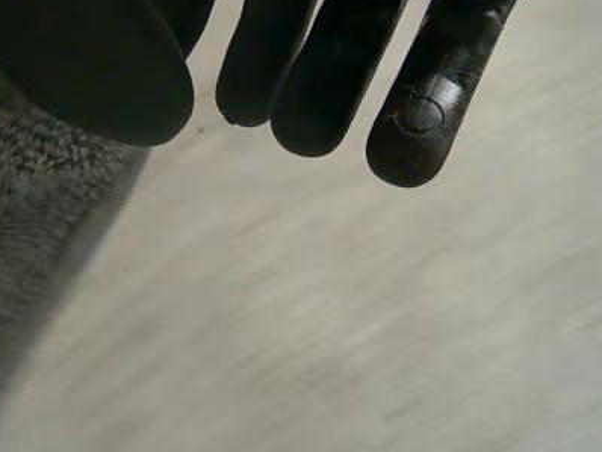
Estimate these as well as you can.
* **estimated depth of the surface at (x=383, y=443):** 591 millimeters
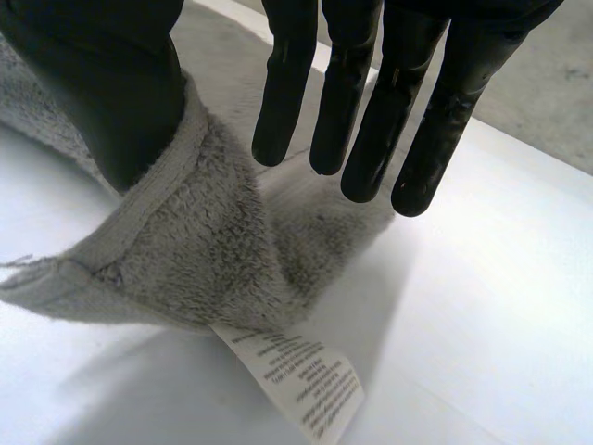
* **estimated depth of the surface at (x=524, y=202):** 400 millimeters
